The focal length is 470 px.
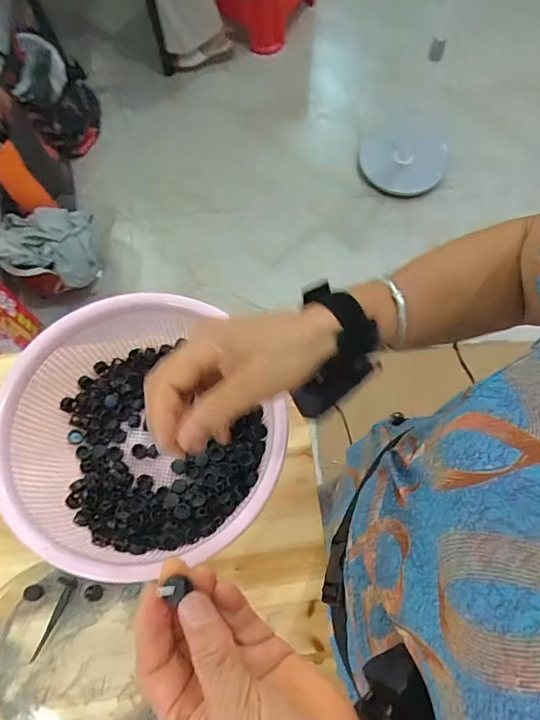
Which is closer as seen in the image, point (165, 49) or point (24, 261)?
point (24, 261)

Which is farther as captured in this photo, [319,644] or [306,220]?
[306,220]

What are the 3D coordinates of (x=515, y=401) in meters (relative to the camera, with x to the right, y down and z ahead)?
(0.117, 0.020, 0.214)

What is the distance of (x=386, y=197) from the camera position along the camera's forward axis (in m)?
1.62

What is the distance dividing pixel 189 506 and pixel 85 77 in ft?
5.44

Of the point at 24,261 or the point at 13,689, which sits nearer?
the point at 13,689

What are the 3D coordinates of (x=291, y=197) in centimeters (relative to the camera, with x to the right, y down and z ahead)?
(7.5, -52.3, 160.6)

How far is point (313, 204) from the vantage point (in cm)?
159.1

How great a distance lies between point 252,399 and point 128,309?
0.26 metres

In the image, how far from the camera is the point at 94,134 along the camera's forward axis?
5.692ft

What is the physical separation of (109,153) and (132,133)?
0.369 ft

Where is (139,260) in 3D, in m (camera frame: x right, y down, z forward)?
(-0.422, -0.318, 1.631)

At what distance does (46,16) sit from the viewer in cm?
166.0

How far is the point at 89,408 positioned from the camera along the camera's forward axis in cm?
55.2

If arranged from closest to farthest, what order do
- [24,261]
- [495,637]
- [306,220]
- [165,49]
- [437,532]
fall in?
[495,637], [437,532], [24,261], [306,220], [165,49]

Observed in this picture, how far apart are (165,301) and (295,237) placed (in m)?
1.16

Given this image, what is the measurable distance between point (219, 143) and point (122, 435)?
1.61 meters

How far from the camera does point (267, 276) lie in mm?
1638

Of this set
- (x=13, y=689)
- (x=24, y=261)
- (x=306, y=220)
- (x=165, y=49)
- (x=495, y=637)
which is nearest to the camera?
(x=495, y=637)

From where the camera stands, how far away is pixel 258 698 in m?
0.20

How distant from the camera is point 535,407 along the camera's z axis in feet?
0.66

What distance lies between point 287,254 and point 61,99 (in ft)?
2.77

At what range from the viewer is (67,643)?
476 millimetres
